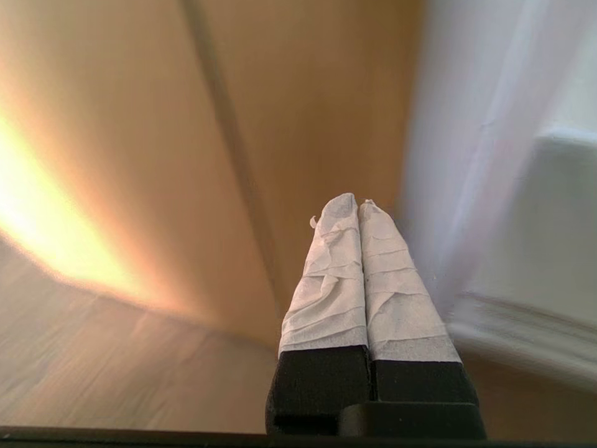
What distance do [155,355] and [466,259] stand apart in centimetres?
67.5

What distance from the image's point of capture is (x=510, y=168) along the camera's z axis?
0.416 m

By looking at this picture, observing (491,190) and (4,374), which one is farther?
(4,374)

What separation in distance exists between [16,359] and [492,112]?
1036 mm

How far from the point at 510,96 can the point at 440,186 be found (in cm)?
12.6

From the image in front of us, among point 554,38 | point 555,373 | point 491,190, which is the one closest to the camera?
point 554,38

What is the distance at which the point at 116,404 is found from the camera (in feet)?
2.714

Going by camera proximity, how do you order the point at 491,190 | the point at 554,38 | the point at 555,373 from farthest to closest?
the point at 555,373
the point at 491,190
the point at 554,38

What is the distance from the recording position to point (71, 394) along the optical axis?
84.7 cm

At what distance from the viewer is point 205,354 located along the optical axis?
87.6 centimetres

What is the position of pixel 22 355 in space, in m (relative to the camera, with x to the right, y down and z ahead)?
(-0.603, 0.288, 0.907)

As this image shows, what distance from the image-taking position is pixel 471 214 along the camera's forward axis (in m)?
0.484

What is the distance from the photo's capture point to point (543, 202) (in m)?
0.902

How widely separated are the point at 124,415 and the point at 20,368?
0.273 meters

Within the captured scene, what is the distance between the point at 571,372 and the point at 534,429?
128mm

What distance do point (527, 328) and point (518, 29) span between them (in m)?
0.641

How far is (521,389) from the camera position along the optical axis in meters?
0.770

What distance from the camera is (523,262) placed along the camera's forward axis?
84.7cm

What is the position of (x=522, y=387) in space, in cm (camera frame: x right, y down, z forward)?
(44.1, 32.3, 77.3)

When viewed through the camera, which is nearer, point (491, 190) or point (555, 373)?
point (491, 190)

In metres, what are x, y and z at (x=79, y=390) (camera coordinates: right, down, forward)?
(-0.451, 0.345, 0.851)

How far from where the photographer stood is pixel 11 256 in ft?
3.521

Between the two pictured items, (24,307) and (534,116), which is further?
(24,307)
